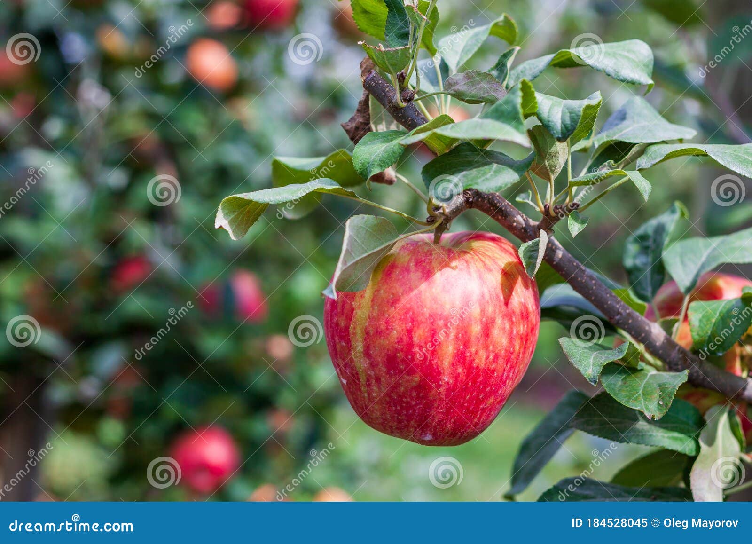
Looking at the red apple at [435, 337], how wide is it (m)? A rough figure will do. roughly 0.08 metres
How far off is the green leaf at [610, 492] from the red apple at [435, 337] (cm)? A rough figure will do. Approximately 11 centimetres.
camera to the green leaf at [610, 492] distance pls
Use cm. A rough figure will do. I'd say 40 centimetres.
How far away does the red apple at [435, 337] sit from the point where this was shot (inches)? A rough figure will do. About 14 inches.
